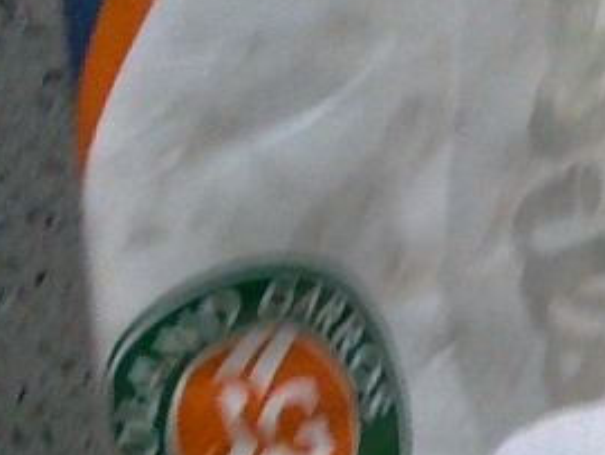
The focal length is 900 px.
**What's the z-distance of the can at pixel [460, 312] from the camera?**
The z-distance from the camera to the can at pixel [460, 312] is 7.7 centimeters.

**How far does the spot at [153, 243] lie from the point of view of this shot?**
The distance between the lens and the spot at [153, 243] is 7.0 centimeters.

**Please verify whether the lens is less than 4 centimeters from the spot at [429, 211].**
no

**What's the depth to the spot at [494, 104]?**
The spot at [494, 104] appears at a camera distance of 7.8 centimeters.

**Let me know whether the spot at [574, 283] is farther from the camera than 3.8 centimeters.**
yes

